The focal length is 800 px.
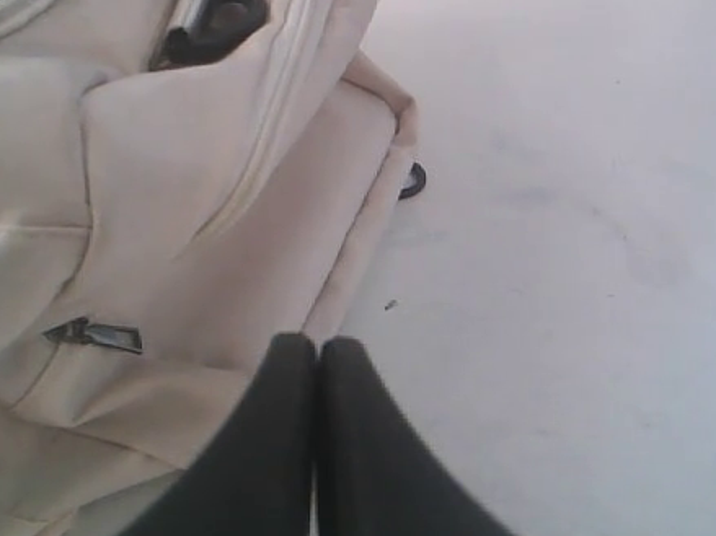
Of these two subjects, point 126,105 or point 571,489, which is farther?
point 571,489

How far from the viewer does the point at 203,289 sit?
12.05 inches

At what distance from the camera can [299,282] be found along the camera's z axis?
1.054ft

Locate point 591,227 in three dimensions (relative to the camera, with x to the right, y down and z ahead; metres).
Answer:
(0.115, -0.021, 0.407)

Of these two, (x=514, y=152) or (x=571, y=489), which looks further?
(x=514, y=152)

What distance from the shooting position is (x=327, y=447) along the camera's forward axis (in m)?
0.10

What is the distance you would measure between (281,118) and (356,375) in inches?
5.05

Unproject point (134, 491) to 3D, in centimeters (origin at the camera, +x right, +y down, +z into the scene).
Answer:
(-7.9, 7.8, 29.0)

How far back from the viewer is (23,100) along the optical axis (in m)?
0.18

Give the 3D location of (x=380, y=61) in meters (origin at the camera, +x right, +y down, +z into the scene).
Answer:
(0.016, -0.143, 0.547)

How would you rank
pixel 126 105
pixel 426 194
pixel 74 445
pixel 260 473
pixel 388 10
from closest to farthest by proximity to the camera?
pixel 260 473 < pixel 126 105 < pixel 74 445 < pixel 426 194 < pixel 388 10

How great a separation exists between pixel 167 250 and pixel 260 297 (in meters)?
0.11

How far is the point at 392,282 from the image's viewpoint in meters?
0.38

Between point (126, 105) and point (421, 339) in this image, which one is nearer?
point (126, 105)

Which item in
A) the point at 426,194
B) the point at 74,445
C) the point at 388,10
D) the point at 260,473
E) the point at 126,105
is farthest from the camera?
the point at 388,10

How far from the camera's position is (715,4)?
602 millimetres

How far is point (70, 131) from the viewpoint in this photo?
0.18m

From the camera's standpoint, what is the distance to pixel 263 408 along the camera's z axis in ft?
0.31

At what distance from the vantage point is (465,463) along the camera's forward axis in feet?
1.00

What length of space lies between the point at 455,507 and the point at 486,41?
0.53 meters

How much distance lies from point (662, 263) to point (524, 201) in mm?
74

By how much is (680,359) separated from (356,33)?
0.626 ft
